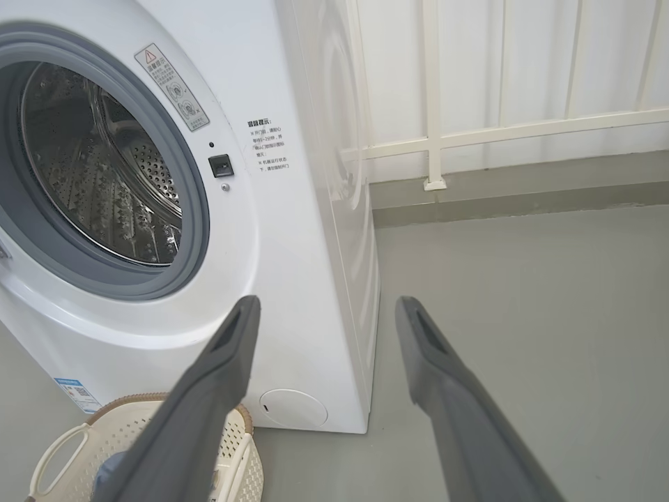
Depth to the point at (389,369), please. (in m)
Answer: 0.653 m
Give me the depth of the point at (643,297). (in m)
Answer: 0.679 m
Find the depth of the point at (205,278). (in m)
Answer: 0.433 m
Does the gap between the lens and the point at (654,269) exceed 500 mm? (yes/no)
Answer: yes
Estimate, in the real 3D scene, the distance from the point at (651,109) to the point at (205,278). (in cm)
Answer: 124.6 cm
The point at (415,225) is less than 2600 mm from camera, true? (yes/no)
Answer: yes
